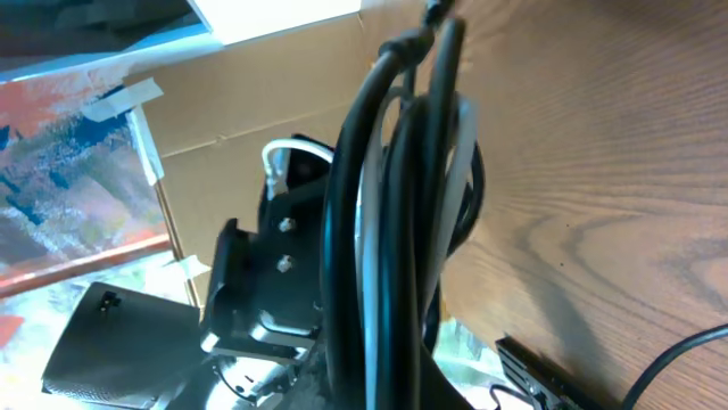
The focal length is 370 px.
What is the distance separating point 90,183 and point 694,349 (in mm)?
1065

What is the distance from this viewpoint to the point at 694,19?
186 mm

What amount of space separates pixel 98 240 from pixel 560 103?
3.214 ft

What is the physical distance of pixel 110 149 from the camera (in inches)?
34.01

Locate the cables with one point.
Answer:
(387, 205)

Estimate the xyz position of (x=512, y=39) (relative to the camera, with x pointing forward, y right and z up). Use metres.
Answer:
(0.339, 0.140, 0.151)

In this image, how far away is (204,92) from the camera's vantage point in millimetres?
887

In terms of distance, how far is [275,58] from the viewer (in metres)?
0.905

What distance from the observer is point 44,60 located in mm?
836

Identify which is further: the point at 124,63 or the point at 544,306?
the point at 124,63

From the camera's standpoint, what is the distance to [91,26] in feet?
2.786

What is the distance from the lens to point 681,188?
22.0 centimetres

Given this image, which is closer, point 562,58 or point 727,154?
point 727,154

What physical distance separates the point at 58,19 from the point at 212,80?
35.7 cm

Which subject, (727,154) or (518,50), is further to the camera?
(518,50)

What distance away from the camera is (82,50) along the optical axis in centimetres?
84.8

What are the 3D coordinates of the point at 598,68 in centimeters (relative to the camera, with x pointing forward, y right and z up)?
(25.2, 16.4, 9.2)

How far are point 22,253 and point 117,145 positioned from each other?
32.7 cm
